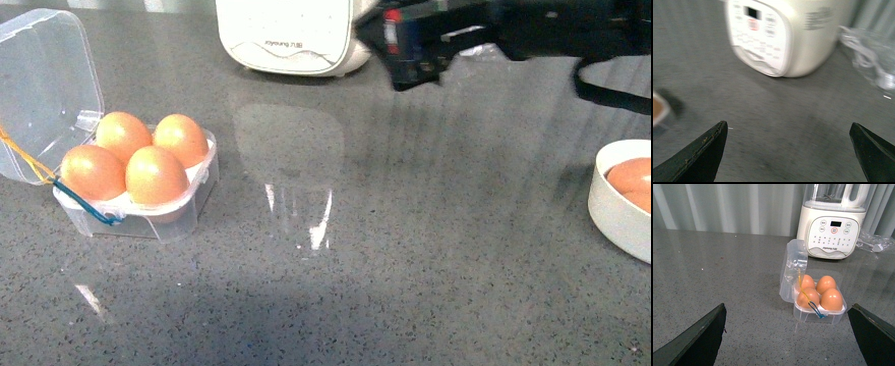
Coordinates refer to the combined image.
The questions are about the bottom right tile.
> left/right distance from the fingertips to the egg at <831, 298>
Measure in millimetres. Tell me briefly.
Laterally, the egg at <831, 298> lies away from the gripper tips by 97mm right.
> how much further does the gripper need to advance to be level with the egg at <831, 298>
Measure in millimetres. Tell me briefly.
To be level with the egg at <831, 298>, the gripper must still advance 140mm.
